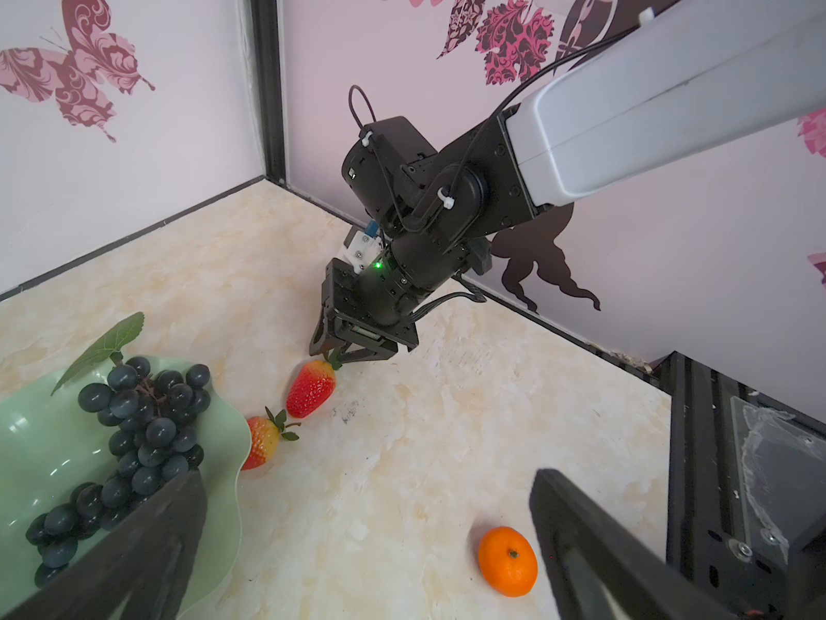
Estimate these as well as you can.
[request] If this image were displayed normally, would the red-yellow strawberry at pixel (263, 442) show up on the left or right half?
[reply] left
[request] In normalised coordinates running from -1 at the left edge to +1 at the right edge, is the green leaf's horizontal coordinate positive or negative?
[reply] negative
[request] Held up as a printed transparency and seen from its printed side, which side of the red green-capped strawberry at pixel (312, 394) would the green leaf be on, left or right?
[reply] left
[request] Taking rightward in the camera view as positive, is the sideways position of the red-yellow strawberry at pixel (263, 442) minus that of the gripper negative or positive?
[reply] negative
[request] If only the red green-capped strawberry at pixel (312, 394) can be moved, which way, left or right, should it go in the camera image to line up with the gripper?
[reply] right
